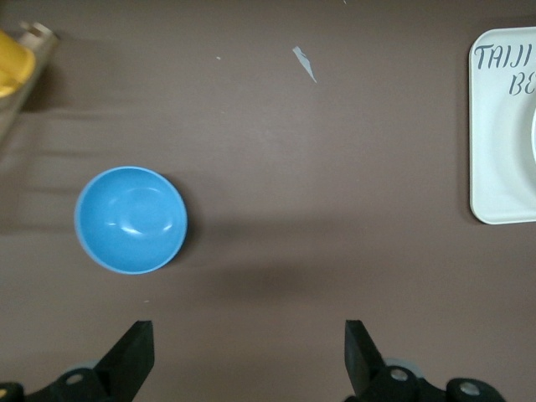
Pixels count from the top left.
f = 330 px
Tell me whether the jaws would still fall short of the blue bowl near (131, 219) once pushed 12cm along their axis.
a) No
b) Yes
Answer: b) Yes
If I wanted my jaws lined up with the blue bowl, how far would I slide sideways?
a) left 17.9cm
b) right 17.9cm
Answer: a) left 17.9cm
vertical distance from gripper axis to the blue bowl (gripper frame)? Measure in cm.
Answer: up 1.8cm
